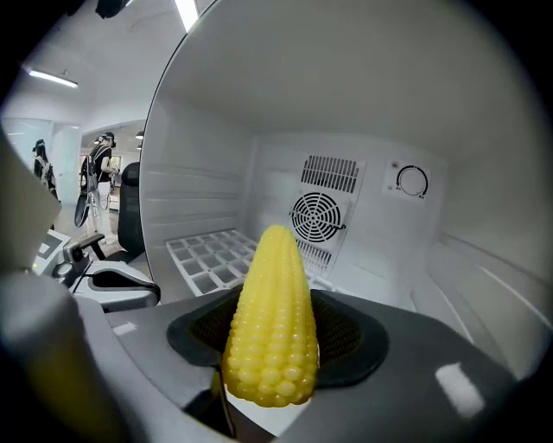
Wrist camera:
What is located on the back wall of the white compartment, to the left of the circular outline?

A round black vent grille

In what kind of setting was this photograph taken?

The photograph was taken indoors, in a brightly lit room with white walls, facing into an open white compartment.

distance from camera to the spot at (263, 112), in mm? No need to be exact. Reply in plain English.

It's roughly 167 mm from the lens.

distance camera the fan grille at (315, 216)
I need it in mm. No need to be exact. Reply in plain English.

Its depth is about 225 mm.

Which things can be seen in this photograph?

The photograph shows a yellow ear of corn, dark gripper parts, a white compartment with vents and a slotted rack, a black chair and people in the background.

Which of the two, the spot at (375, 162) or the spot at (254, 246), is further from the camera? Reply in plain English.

I think the spot at (254, 246).

